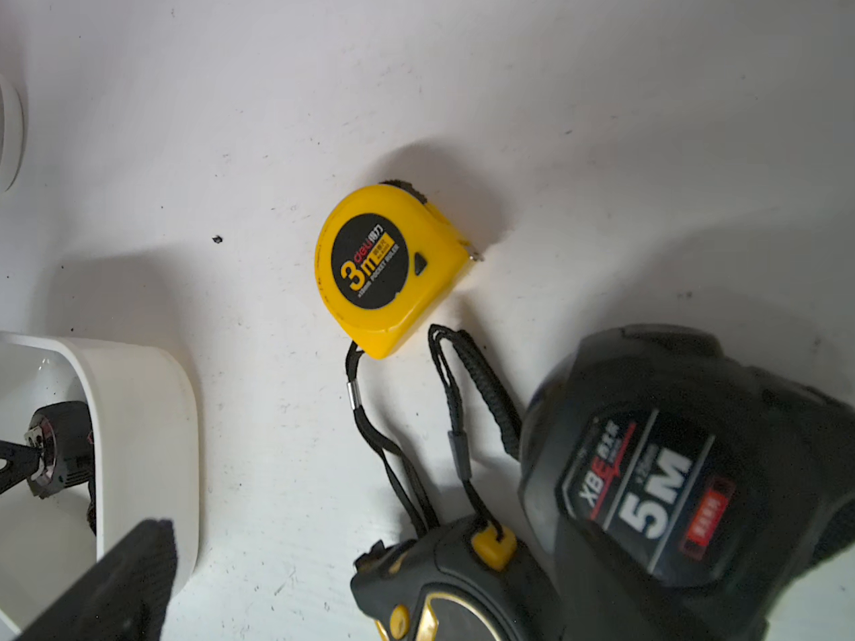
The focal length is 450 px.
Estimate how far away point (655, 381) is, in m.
0.111
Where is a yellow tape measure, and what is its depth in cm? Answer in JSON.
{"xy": [392, 256], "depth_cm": 17.2}
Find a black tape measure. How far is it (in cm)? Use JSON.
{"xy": [456, 592], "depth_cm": 14.8}
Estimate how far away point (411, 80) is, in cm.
19.6
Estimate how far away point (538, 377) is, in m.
0.167
